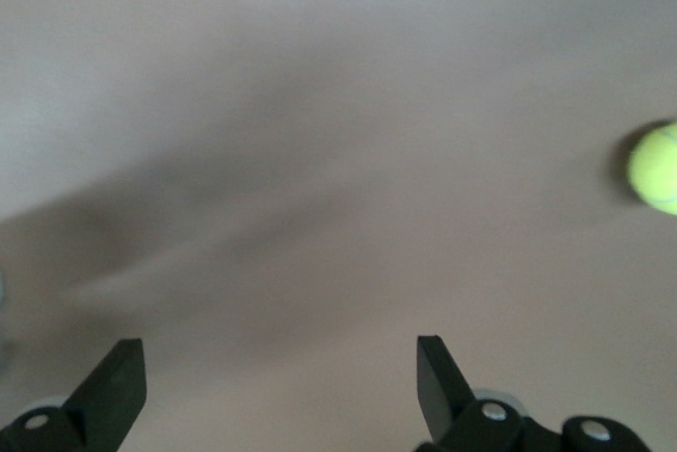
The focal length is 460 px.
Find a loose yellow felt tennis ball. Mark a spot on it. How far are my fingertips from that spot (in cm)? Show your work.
Where the fingertips would meet: pixel (281, 345), depth: about 16.4 cm
Loose yellow felt tennis ball: pixel (662, 165), depth: about 30.9 cm
Forward = object depth - fingertip depth = 30.9 - 16.4 = 14.5 cm
Right of the fingertips: about 24.7 cm
Down from the fingertips: about -6.7 cm
Straight-line distance = sqrt(forward^2 + right^2 + down^2) = sqrt(14.5^2 + 24.7^2 + (-6.7)^2) = 29.4 cm
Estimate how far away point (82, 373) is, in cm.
45.0
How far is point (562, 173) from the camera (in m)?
0.362
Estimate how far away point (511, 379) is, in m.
0.441
